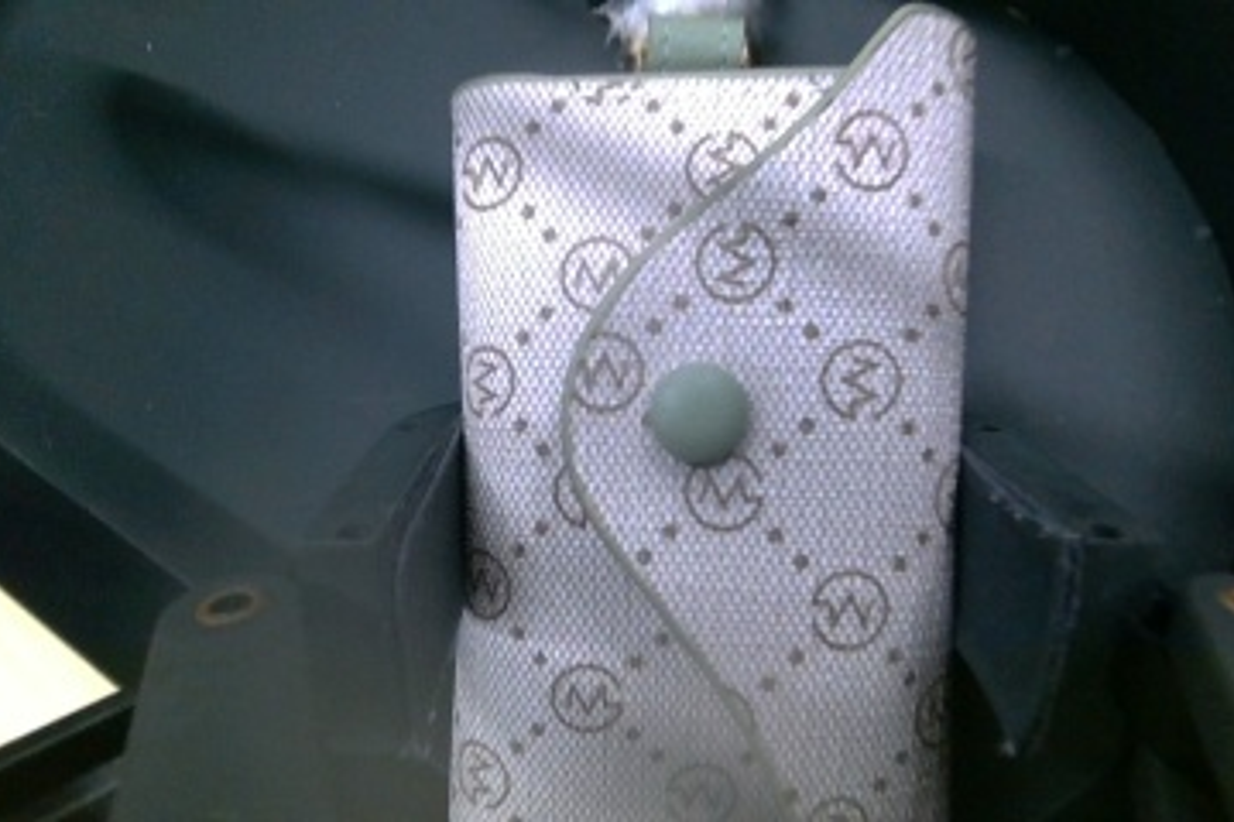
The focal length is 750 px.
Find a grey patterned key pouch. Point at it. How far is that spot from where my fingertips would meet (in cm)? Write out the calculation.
Where the fingertips would meet: at (681, 454), depth ≈ 11.2 cm
Grey patterned key pouch: at (711, 217), depth ≈ 7.7 cm
Forward = object depth - fingertip depth = 7.7 - 11.2 = -3.5 cm
Right of the fingertips ≈ 0.0 cm
Down from the fingertips ≈ -2.6 cm
Distance = sqrt(forward^2 + right^2 + down^2) = sqrt((-3.5)^2 + 0.0^2 + (-2.6)^2) = 4.4 cm
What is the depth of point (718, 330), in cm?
7.7
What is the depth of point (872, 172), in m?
0.07
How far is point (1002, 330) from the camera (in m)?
0.10
